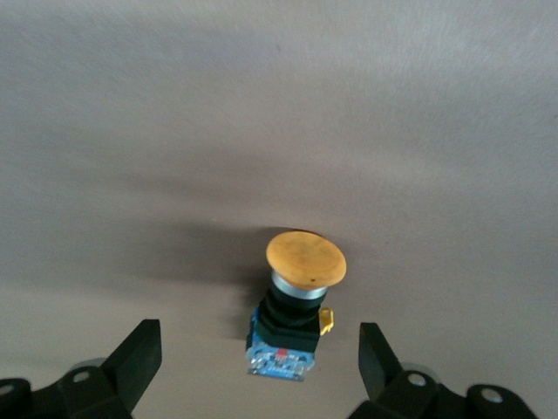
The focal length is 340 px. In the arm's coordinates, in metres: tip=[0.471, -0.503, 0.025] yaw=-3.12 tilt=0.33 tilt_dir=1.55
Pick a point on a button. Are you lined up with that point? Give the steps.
Button: pixel (292, 305)
Going straight down, the gripper lands at: (261, 328)
Offset right in the image ≈ 0.016 m
Offset up in the image ≈ 0.018 m
Image right, in the arm's axes = (cos(yaw), sin(yaw)) = (cos(-3.12), sin(-3.12)) = (-1.000, -0.022)
Image up, in the arm's axes = (-sin(yaw), cos(yaw)) = (0.022, -1.000)
Move = offset right · image right + offset up · image up = 0.016 · (-1.000, -0.022) + 0.018 · (0.022, -1.000) = (-0.016, -0.018) m
New position = tip + move = (0.471, -0.503) + (-0.016, -0.018) = (0.455, -0.521) m
Distance to move = √((-0.016)² + (-0.018)²) = 0.024 m
Lined up (within 0.02 m)? 0.024 ≥ 0.02, so no
